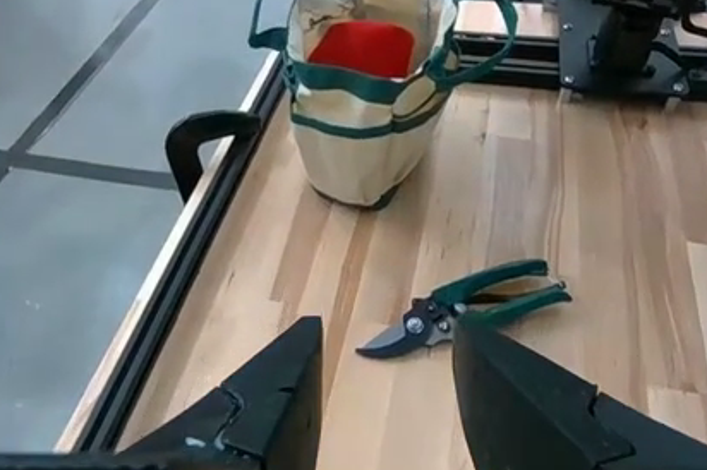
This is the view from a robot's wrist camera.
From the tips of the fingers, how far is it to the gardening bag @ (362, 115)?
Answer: 34.4 cm
